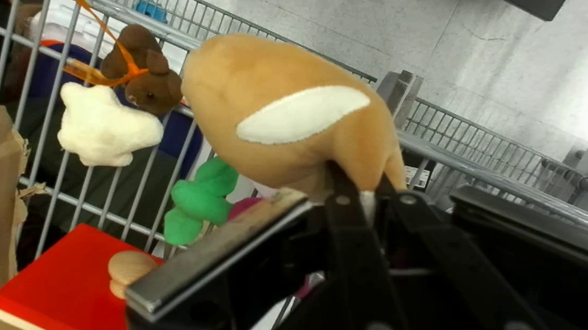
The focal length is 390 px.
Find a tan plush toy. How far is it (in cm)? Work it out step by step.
Location: (277, 91)
Opposite edges: (181, 86), (400, 151)
Apparent size = √((400 − 181)² + (151 − 86)²) = 228 px
Real size ≈ 9.4 cm
Distance = focal length × real size / apparent size = 390 × 9.4 / 228 = 16.1 cm
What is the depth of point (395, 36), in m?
0.96
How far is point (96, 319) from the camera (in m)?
0.23
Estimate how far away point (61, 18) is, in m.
0.67
